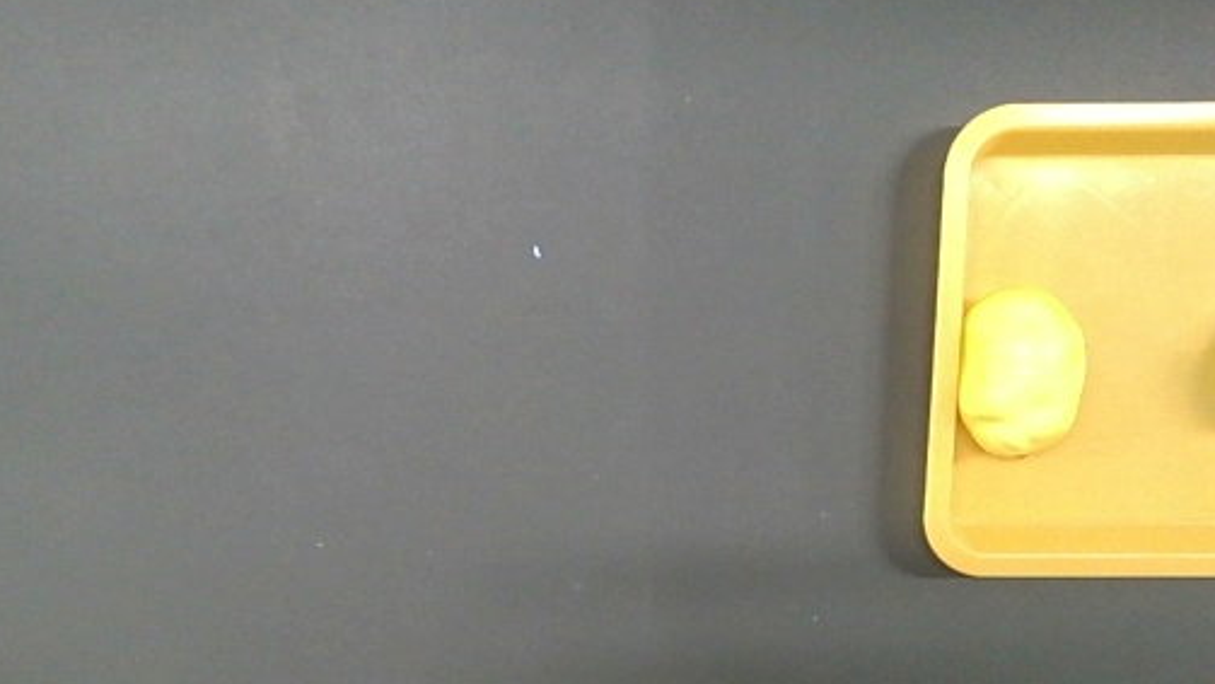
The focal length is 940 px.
Operator: Can I get the width of the yellow potato?
a) 0.07 metres b) 0.04 metres
Robot: a)
Operator: How long is it, the yellow potato?
a) 0.09 metres b) 0.19 metres
Robot: a)
